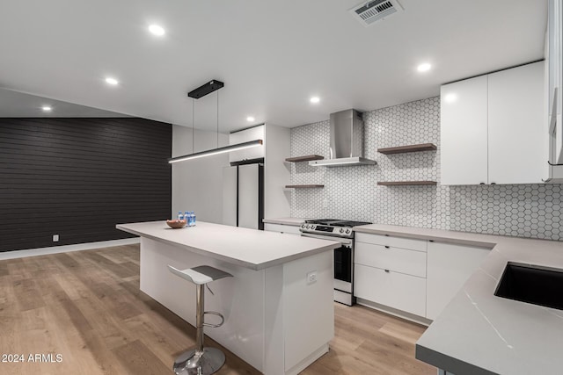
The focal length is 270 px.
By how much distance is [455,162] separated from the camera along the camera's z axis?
107 inches

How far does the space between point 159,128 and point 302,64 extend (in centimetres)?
595

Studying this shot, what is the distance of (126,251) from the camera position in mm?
5984

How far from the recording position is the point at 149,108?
3.91 meters

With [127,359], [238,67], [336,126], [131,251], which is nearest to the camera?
[127,359]

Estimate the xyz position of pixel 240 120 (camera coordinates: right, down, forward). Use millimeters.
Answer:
(-675, -1103, 4500)

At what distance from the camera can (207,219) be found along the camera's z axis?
7332mm

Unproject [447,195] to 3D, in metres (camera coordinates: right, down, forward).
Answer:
(1.90, 0.09, 3.13)

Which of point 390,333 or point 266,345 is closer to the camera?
point 266,345

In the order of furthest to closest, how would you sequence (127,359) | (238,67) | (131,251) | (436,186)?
(131,251)
(436,186)
(238,67)
(127,359)

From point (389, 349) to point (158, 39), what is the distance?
318 centimetres

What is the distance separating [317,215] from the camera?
4.51 meters

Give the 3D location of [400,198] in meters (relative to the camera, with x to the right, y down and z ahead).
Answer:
(1.54, 0.15, 3.52)

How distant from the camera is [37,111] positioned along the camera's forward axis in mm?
5395

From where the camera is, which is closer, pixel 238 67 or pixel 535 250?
pixel 535 250

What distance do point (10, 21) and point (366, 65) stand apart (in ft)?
9.03

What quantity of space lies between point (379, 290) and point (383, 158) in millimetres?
1698

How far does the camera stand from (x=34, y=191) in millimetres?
5734

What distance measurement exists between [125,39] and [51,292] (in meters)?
3.46

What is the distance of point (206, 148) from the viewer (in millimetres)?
7312

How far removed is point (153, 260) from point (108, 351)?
4.07ft

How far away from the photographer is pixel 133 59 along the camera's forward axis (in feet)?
8.07

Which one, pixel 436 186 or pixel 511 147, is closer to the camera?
pixel 511 147
